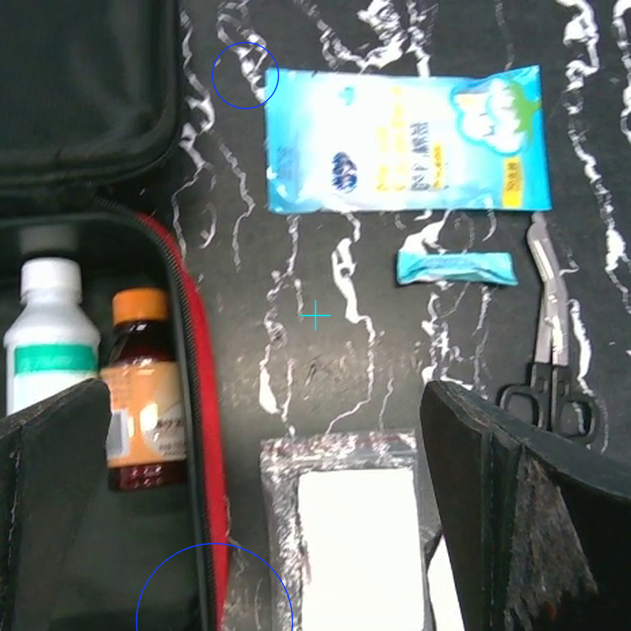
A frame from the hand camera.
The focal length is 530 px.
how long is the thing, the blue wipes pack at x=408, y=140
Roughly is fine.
approximately 18cm

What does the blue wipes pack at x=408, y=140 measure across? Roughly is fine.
approximately 8cm

